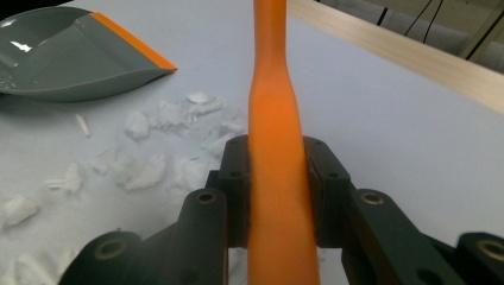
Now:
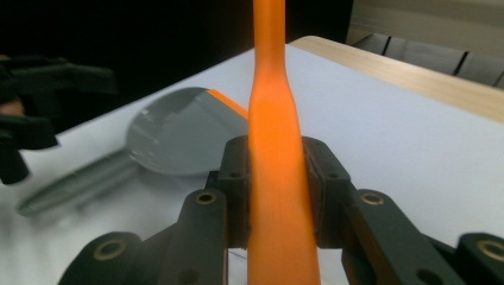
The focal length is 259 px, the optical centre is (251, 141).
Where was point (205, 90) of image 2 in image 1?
[87, 13]
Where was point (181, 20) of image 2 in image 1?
out of view
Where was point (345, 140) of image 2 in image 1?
[229, 64]
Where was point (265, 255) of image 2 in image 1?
moved
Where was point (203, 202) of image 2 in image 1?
on the gripper
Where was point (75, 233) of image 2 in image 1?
out of view
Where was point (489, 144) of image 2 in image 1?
[353, 66]
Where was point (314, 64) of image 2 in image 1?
out of view
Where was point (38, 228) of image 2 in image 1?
out of view
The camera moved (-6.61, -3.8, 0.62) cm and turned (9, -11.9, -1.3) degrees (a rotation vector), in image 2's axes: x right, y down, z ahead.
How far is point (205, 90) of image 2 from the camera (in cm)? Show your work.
Same point in image 1: (87, 13)
Lens distortion: small
Corrected for the turn = (87, 13) rotated by (-9, 11.9, 1.3) degrees = (163, 67)
Disparity in x = 163 - 205 = -42 px
Pixels from centre = 163 - 251 = -88 px
Depth = (focal length * move right - pixels from centre * move ahead) / disparity = (259 * (-6.61) - (-88) * 0.62) / (-42) = (-1711.99 - (-54.56)) / (-42) = -1657.43 / (-42) = 39.5 cm
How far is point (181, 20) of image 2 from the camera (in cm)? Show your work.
Same point in image 1: out of view, so can't triangulate
Estimated depth ≈ 67.4 cm
